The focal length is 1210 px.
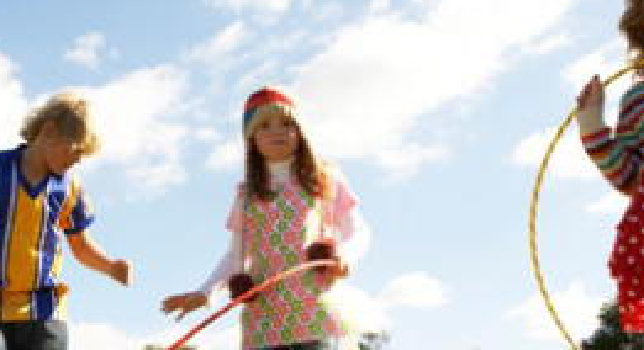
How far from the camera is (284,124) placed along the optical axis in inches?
228

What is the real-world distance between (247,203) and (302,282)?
0.62 meters

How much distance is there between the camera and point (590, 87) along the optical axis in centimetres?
492

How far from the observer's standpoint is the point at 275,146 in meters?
5.80

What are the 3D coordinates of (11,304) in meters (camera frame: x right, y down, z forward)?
(-1.47, 0.62, 5.63)

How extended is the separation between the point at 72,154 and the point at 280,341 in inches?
56.1

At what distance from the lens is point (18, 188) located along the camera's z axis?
5830mm

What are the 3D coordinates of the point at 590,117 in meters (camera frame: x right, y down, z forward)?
(1.04, -0.23, 4.87)

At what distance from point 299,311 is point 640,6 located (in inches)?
75.6

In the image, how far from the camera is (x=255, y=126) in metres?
5.85

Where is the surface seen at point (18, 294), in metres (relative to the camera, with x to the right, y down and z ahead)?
(-1.44, 0.57, 5.65)

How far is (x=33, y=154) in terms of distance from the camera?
19.4 feet

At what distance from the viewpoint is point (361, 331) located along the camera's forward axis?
18.8 feet

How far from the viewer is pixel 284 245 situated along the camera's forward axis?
573cm

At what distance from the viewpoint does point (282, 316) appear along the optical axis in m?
5.46
